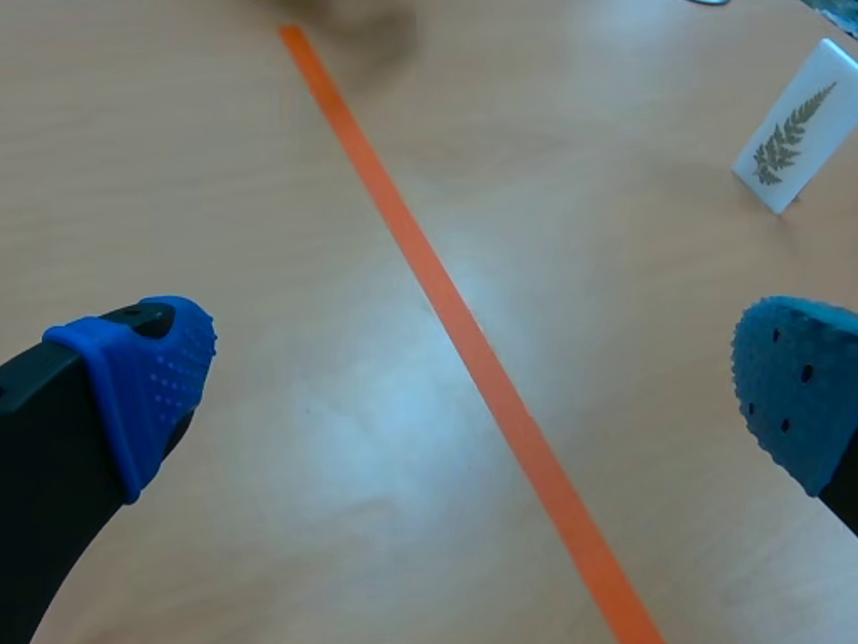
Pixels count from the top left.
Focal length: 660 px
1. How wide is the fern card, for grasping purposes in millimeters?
54
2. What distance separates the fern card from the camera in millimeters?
458
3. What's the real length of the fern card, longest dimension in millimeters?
110
